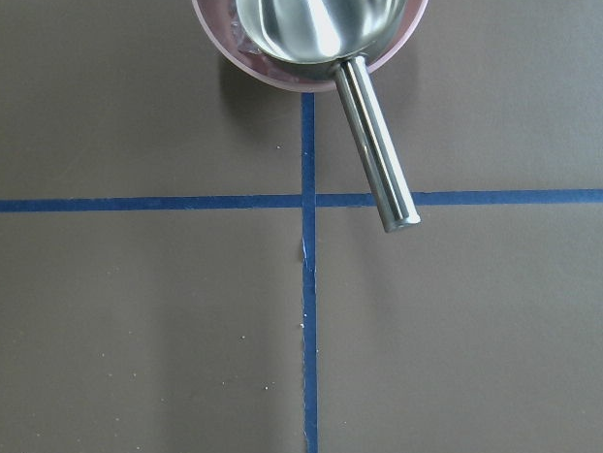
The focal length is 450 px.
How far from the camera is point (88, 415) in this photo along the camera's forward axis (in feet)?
1.16

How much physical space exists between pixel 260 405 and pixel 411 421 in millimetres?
116

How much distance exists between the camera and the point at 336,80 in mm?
246

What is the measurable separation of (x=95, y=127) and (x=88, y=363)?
186mm

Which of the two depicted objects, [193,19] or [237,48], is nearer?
[237,48]

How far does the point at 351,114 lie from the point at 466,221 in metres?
0.15

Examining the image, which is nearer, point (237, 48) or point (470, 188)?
point (237, 48)

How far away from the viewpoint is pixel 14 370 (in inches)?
14.09

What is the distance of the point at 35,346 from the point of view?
14.04 inches

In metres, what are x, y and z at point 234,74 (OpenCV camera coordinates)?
(-0.052, -0.118, 0.347)

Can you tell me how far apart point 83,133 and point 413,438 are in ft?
1.14

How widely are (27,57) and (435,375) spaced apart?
405mm

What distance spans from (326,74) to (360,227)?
0.423 feet

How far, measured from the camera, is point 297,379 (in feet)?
1.13

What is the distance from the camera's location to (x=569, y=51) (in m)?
0.33

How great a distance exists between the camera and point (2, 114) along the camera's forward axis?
0.36m

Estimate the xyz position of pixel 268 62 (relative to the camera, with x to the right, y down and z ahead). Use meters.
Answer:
(-0.020, -0.100, 0.274)

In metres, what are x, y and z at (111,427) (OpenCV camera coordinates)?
(-0.150, 0.158, 0.353)

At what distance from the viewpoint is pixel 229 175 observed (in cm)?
34.7

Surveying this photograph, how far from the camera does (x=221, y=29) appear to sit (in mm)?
283

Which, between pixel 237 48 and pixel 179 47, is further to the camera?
pixel 179 47
